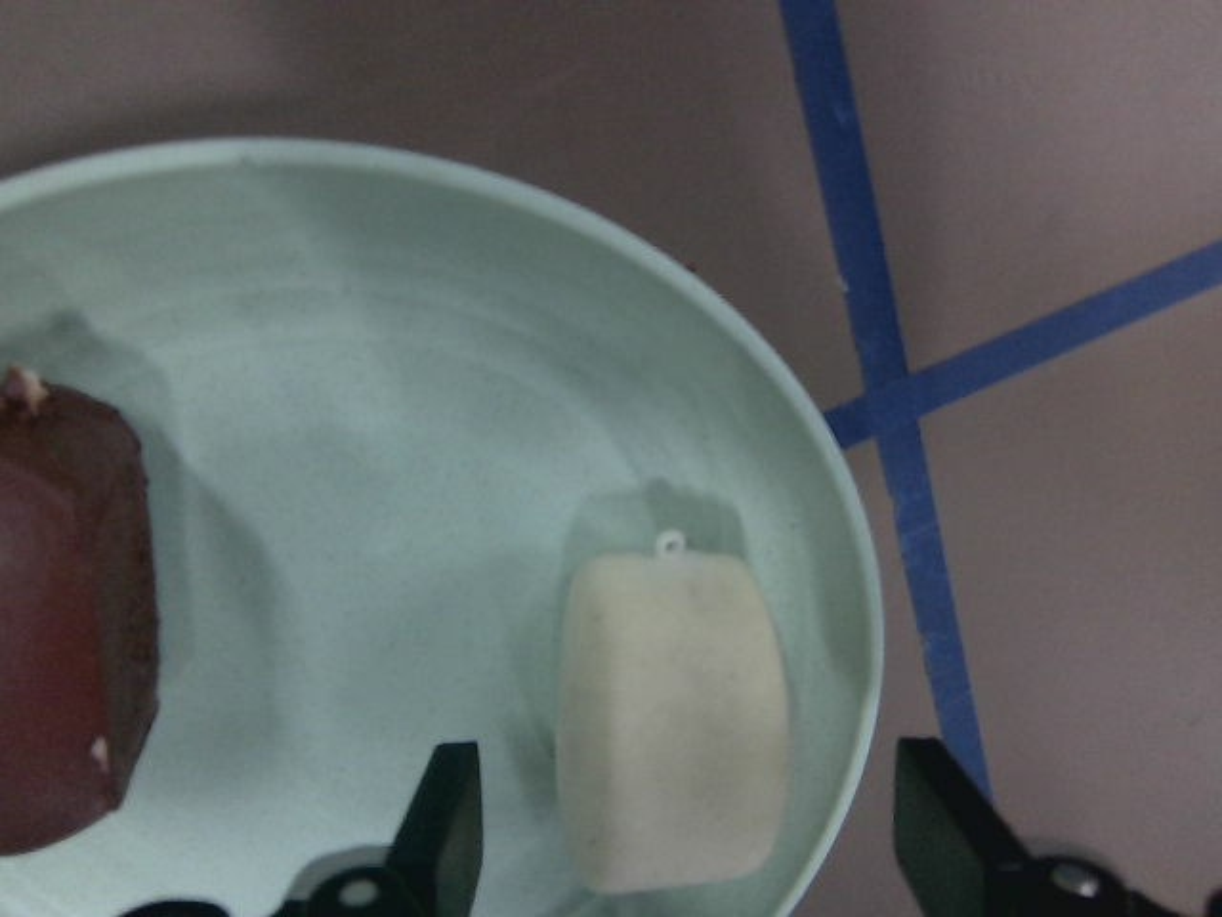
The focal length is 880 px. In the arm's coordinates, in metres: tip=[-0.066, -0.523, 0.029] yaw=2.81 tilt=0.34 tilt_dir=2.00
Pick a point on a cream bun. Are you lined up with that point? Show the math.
Cream bun: at (671, 723)
Where the gripper would land: (684, 778)
Error right in the picture: about -0.005 m
Error up in the picture: about 0.018 m
Picture right, in the arm's axes = (cos(yaw), sin(yaw)) = (cos(2.81), sin(2.81)) = (-0.946, 0.326)
Picture up, in the arm's axes = (-sin(yaw), cos(yaw)) = (-0.326, -0.946)
Move = error right * picture right + error up * picture up = -0.005 * (-0.946, 0.326) + 0.018 * (-0.326, -0.946) = (-0.001, -0.019) m
Goal = tip + move = (-0.066, -0.523) + (-0.001, -0.019) = (-0.067, -0.542) m
Distance to move = sqrt((-0.001)^2 + (-0.019)^2) = 0.019 m
Lined up (within 0.02 m)? 0.019 < 0.02, so yes
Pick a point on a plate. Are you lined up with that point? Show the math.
Plate: at (382, 342)
Where the gripper would land: (684, 778)
Error right in the picture: about -0.046 m
Error up in the picture: about 0.078 m
Picture right, in the arm's axes = (cos(yaw), sin(yaw)) = (cos(2.81), sin(2.81)) = (-0.946, 0.326)
Picture up, in the arm's axes = (-sin(yaw), cos(yaw)) = (-0.326, -0.946)
Move = error right * picture right + error up * picture up = -0.046 * (-0.946, 0.326) + 0.078 * (-0.326, -0.946) = (0.018, -0.089) m
Goal = tip + move = (-0.066, -0.523) + (0.018, -0.089) = (-0.048, -0.612) m
Distance to move = sqrt(0.018^2 + (-0.089)^2) = 0.091 m
Lined up (within 0.02 m)? 0.091 >= 0.02, so no
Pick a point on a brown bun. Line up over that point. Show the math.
Brown bun: at (67, 614)
Where the gripper would land: (684, 778)
Error right in the picture: about -0.089 m
Error up in the picture: about 0.052 m
Picture right, in the arm's axes = (cos(yaw), sin(yaw)) = (cos(2.81), sin(2.81)) = (-0.946, 0.326)
Picture up, in the arm's axes = (-sin(yaw), cos(yaw)) = (-0.326, -0.946)
Move = error right * picture right + error up * picture up = -0.089 * (-0.946, 0.326) + 0.052 * (-0.326, -0.946) = (0.067, -0.078) m
Goal = tip + move = (-0.066, -0.523) + (0.067, -0.078) = (0.001, -0.601) m
Distance to move = sqrt(0.067^2 + (-0.078)^2) = 0.103 m
Lined up already (within 0.02 m)? 0.103 >= 0.02, so no
